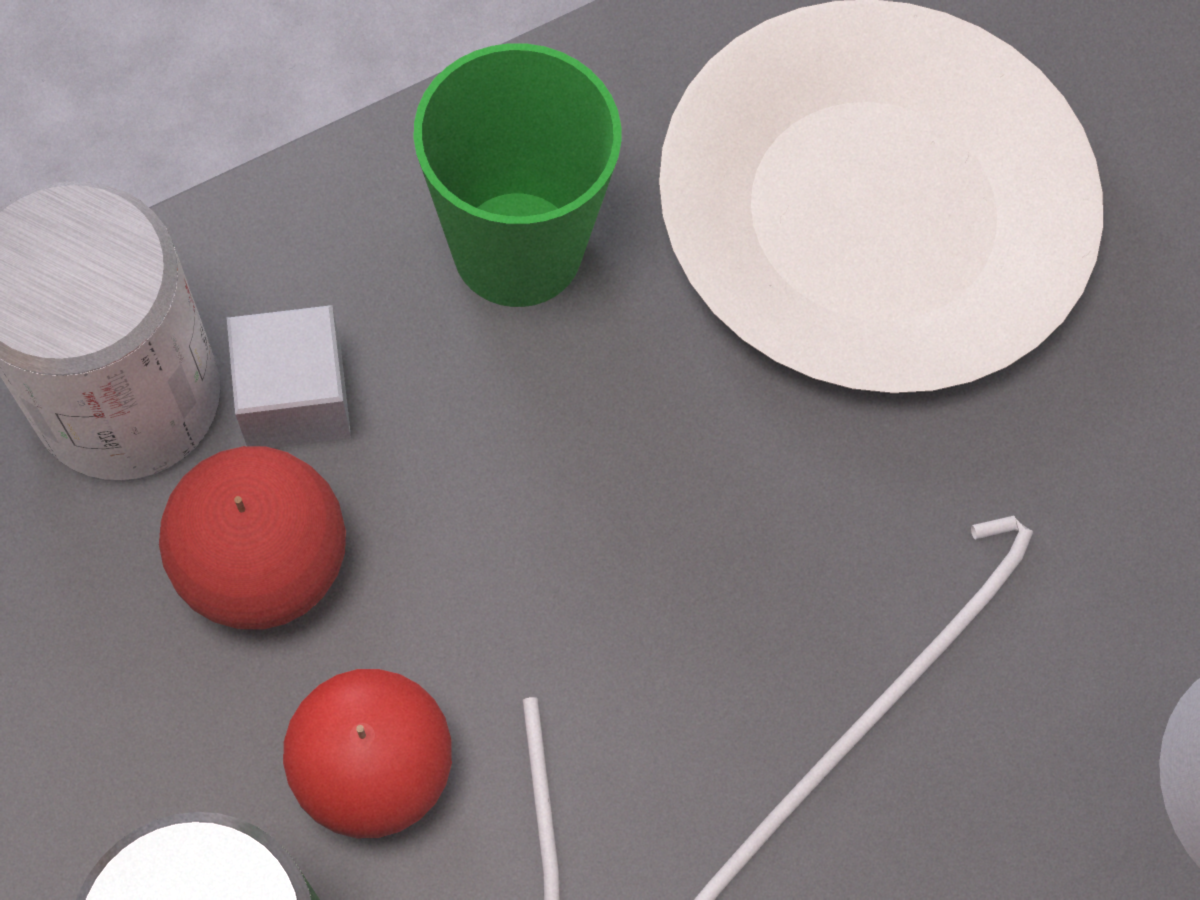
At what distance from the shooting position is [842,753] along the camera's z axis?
700 millimetres

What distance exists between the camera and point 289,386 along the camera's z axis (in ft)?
2.319

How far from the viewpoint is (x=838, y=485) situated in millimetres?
745

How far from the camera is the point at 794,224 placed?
78.2 centimetres

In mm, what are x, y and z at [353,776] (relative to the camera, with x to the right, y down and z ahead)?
(-84, 111, 642)

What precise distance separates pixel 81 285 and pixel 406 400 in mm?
152

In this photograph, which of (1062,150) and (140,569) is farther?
(1062,150)

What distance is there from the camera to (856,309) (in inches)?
30.27

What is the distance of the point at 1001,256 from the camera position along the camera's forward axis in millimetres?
778

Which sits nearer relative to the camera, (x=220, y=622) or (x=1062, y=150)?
(x=220, y=622)

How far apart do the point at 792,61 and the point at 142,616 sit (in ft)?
1.156

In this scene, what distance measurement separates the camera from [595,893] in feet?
2.240

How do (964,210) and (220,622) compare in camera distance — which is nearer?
(220,622)

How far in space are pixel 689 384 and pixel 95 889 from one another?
311 millimetres

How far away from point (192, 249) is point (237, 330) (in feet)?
0.241

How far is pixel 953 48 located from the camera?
0.801 m

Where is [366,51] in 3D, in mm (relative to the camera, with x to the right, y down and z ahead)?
(-205, -350, 1657)
